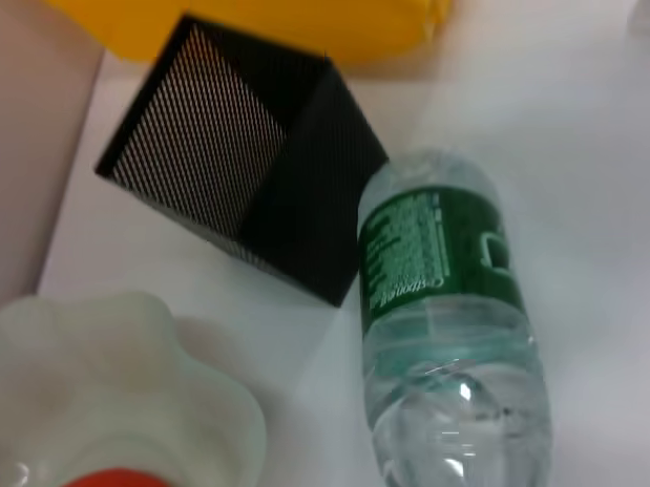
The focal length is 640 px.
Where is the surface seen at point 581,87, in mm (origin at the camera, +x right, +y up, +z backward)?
(118, 72, -299)

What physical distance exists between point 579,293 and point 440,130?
102 millimetres

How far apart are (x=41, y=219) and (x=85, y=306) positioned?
0.380 ft

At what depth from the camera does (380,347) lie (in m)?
0.21

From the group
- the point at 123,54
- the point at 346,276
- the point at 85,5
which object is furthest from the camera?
the point at 123,54

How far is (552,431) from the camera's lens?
0.861 ft

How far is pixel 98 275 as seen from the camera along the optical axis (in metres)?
0.37

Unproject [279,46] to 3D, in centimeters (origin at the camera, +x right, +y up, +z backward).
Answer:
(-1.6, 7.0, -23.0)

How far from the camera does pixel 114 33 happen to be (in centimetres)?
36.6

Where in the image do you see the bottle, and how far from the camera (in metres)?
[444,336], 0.197 metres

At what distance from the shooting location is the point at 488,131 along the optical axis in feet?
1.01

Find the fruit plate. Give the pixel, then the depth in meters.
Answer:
(114, 389), 0.326 meters

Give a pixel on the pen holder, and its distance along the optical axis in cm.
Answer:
(242, 162), 30.7 cm

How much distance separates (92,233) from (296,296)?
0.14m

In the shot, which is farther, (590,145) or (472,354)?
(590,145)

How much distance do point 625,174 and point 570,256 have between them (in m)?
0.04

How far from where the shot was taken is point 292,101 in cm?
27.5

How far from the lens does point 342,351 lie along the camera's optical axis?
303mm

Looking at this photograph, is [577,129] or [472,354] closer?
[472,354]

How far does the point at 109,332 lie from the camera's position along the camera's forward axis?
0.30m
